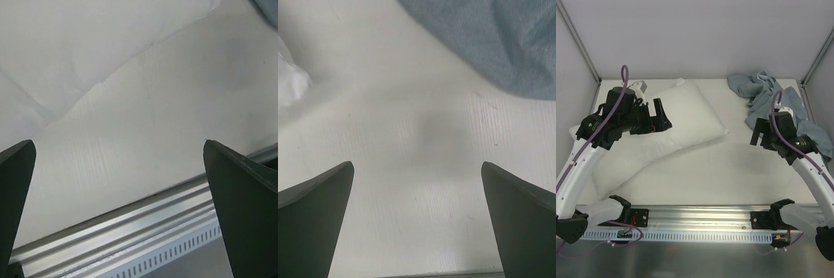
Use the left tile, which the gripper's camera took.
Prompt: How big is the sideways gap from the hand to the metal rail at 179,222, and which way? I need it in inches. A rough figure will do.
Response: 5 inches to the right.

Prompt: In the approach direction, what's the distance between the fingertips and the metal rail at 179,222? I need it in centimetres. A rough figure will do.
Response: 10 centimetres.

